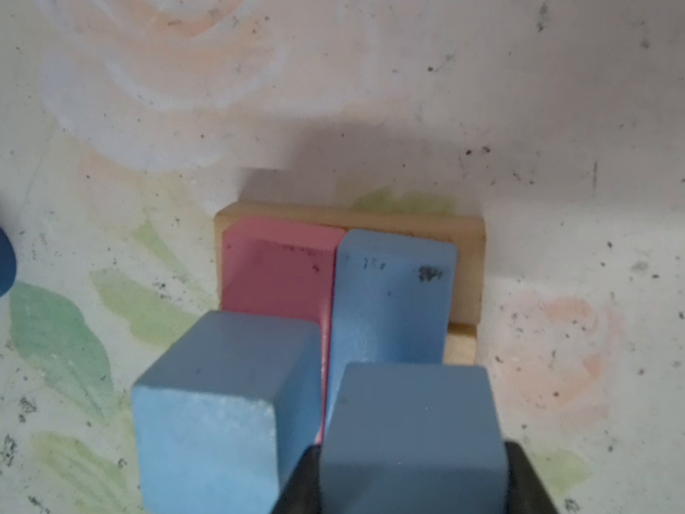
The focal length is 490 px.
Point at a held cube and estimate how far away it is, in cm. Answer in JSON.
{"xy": [411, 409], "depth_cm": 9.2}
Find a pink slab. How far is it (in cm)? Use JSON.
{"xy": [273, 271], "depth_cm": 12.1}
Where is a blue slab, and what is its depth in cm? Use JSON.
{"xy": [393, 296], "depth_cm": 11.9}
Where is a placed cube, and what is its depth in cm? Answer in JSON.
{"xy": [217, 425], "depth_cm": 9.6}
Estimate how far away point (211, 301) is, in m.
0.158
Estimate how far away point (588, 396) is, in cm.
15.2
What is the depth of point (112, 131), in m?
0.150
